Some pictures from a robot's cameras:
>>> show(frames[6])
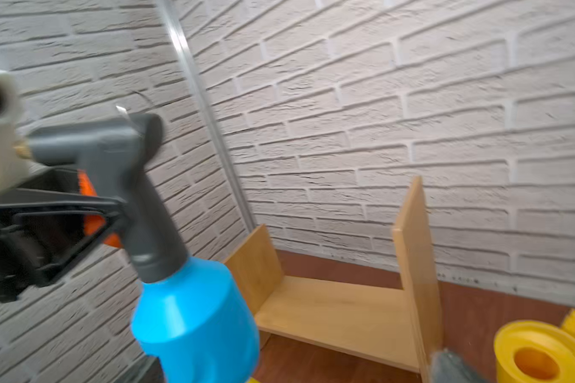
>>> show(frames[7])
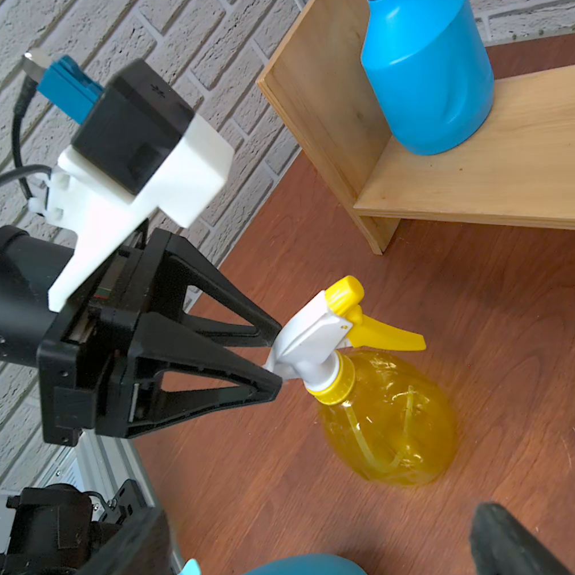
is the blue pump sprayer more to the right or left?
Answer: right
